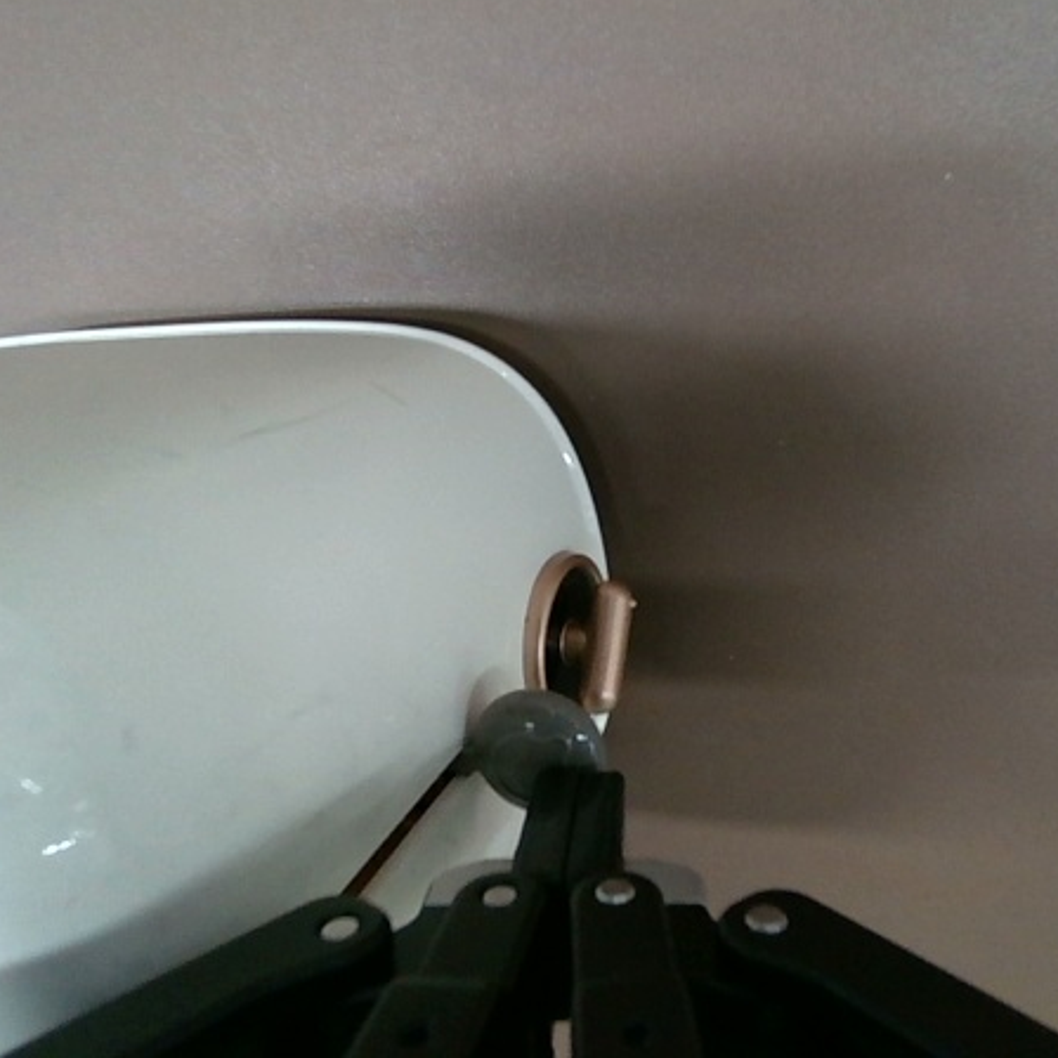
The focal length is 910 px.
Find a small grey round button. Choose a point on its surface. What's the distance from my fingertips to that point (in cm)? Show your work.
Where the fingertips would meet: at (588, 806), depth ≈ 15.5 cm
Small grey round button: at (534, 740), depth ≈ 15.6 cm
Forward = object depth - fingertip depth = 15.6 - 15.5 = 0.1 cm
Right of the fingertips ≈ -0.9 cm
Down from the fingertips ≈ -1.1 cm
Distance = √(forward² + right² + down²) = √(0.1² + (-0.9)² + (-1.1)²) = 1.4 cm
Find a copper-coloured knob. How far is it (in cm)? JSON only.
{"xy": [591, 641], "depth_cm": 19.4}
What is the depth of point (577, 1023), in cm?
7.9
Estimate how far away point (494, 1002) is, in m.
0.087
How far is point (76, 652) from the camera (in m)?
0.114
